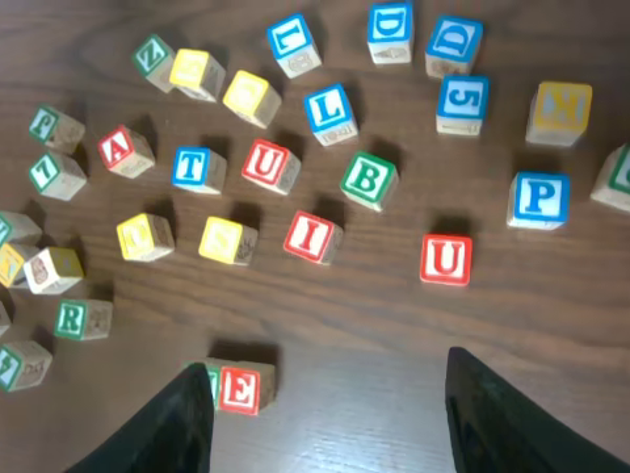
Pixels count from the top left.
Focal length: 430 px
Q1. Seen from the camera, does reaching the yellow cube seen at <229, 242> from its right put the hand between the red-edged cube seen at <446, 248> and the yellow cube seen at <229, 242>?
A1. Yes

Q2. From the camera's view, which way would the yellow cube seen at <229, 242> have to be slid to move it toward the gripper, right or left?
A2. Right

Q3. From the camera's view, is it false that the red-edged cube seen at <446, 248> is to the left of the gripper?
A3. Yes

